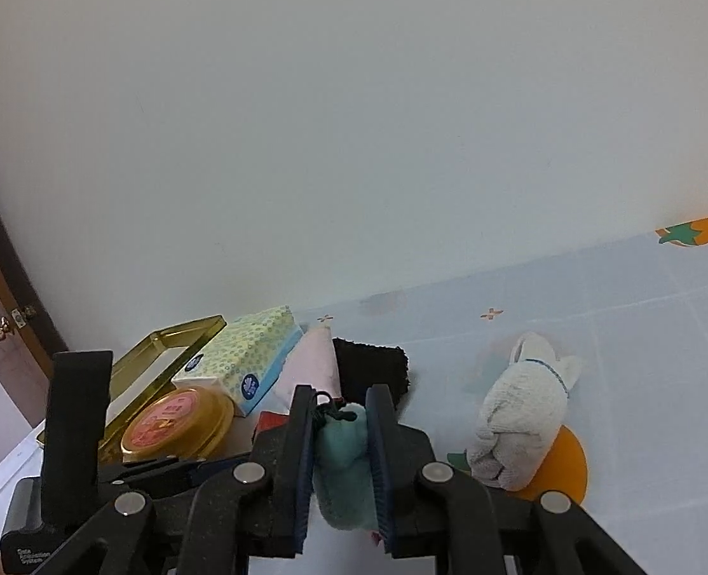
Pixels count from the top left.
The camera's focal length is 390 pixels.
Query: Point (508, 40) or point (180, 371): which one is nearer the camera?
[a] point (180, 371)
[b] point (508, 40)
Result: b
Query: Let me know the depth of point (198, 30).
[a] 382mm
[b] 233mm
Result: a
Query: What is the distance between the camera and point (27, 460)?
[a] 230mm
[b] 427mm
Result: b
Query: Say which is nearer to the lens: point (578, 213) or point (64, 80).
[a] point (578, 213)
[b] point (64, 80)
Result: a
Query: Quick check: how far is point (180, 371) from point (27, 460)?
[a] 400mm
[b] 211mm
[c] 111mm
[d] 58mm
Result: a
